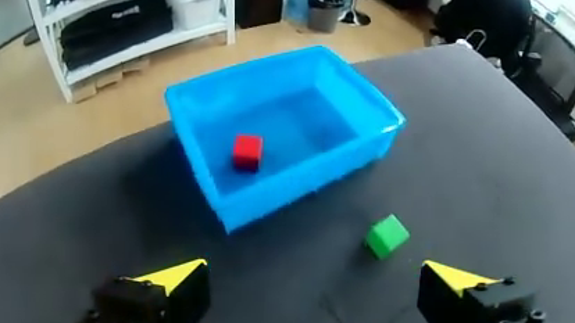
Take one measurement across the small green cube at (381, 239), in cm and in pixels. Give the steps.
Real size ~ 4.1 cm
Endpoints: (370, 249), (401, 223)
Size in the image = sqrt((401 - 370)**2 + (249 - 223)**2) = 40 px
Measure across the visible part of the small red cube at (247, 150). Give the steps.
Real size ~ 3.8 cm
Endpoints: (245, 169), (250, 135)
Size in the image = sqrt((250 - 245)**2 + (169 - 135)**2) = 34 px
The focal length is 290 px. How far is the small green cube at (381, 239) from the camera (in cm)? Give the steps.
Distance = focal length * real size / size in the image = 290 * 4.1 / 40 = 29.7 cm
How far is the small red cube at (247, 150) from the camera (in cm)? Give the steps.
Distance = focal length * real size / size in the image = 290 * 3.8 / 34 = 32.4 cm
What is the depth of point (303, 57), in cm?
37.5
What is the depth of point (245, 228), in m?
0.289
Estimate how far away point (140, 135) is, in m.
0.339
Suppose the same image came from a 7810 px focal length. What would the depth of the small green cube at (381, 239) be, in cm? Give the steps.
Distance = focal length * real size / size in the image = 7810 * 4.1 / 40 = 800.5 cm
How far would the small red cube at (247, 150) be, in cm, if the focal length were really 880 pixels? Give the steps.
Distance = focal length * real size / size in the image = 880 * 3.8 / 34 = 98.4 cm
